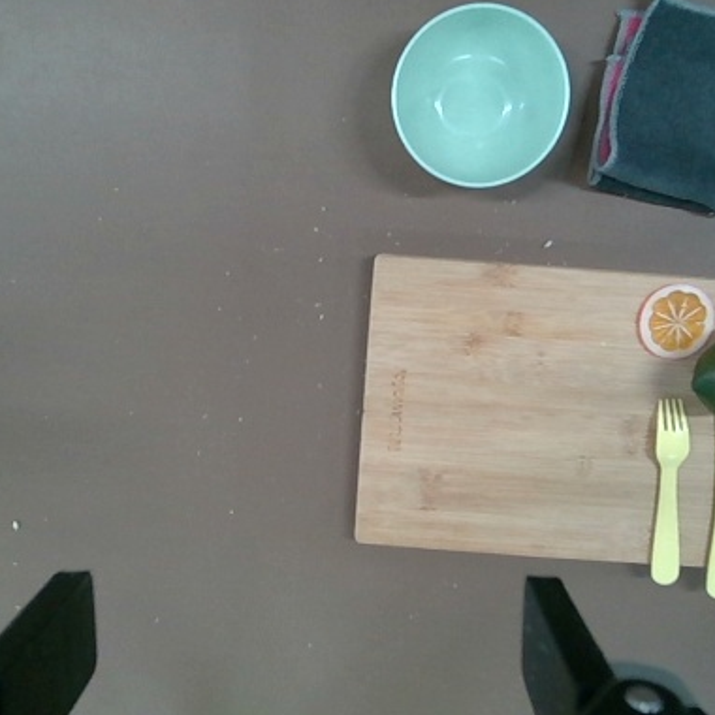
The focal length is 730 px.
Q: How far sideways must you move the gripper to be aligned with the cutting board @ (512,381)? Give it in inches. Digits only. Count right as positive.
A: +5.1
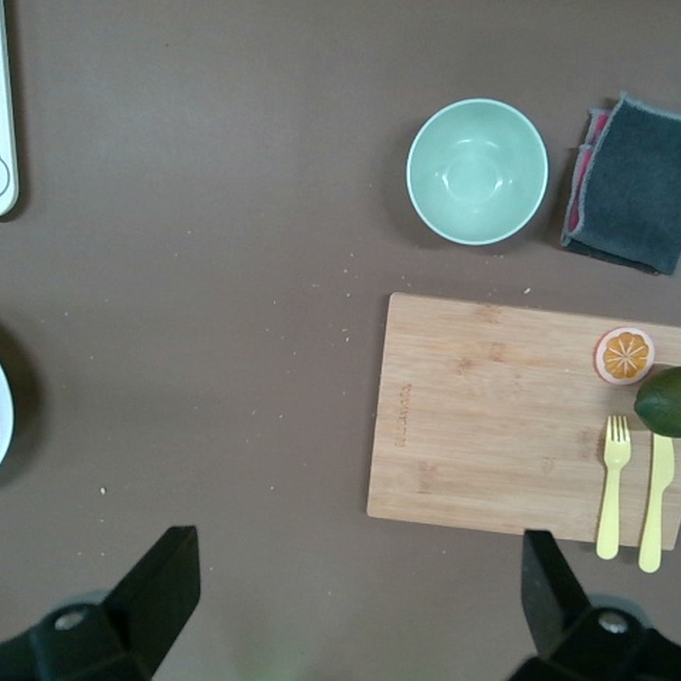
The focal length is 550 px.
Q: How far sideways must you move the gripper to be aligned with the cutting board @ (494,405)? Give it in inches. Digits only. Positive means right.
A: +4.2
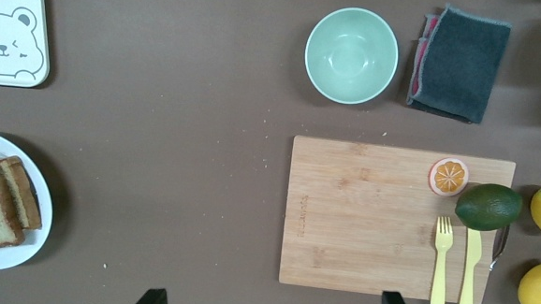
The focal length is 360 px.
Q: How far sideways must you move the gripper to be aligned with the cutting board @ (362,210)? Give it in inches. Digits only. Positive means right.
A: +4.2
